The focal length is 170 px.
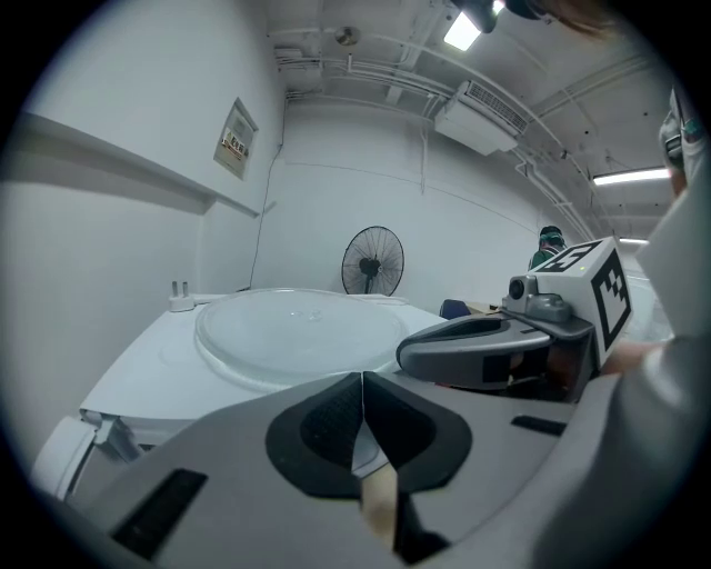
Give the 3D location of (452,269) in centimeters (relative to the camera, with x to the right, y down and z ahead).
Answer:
(120.2, -23.2, 197.5)

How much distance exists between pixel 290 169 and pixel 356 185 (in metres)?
0.757

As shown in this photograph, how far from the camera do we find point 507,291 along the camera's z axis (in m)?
2.157

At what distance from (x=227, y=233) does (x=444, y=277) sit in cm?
235.4

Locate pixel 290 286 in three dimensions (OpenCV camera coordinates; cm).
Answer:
(-75.0, -1.6, 177.2)

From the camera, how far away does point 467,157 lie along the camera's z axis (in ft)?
5.610

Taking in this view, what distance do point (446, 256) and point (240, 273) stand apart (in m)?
2.306

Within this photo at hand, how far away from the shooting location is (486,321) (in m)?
0.128

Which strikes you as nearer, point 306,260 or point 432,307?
point 306,260

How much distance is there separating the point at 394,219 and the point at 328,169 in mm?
933

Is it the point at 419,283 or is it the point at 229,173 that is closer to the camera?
the point at 229,173

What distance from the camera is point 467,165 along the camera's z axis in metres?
1.736

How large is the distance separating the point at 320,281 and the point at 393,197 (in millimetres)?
1262

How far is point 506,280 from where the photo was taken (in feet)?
6.946

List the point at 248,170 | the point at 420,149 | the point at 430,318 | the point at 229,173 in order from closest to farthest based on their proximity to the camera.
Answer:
the point at 430,318 < the point at 229,173 < the point at 248,170 < the point at 420,149

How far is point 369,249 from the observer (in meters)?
1.597

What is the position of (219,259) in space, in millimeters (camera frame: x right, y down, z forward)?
(-1115, -226, 1110)

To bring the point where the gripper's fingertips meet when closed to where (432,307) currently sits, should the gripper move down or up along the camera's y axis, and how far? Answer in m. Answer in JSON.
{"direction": "down", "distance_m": 0.199}

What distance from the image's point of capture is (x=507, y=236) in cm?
199.4

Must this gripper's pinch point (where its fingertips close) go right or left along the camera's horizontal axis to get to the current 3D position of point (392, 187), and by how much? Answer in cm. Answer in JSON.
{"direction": "right", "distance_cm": 38.0}

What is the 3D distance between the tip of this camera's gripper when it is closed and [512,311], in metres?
0.141

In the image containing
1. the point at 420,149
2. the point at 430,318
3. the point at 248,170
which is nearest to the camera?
the point at 430,318

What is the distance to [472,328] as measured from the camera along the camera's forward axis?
0.436 ft

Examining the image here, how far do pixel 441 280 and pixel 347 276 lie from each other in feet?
3.957

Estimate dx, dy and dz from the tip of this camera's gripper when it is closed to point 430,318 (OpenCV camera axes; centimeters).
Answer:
(13.1, 0.6, 19.8)

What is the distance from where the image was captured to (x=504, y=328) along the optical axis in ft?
0.329

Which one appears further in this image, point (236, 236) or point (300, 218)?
point (300, 218)
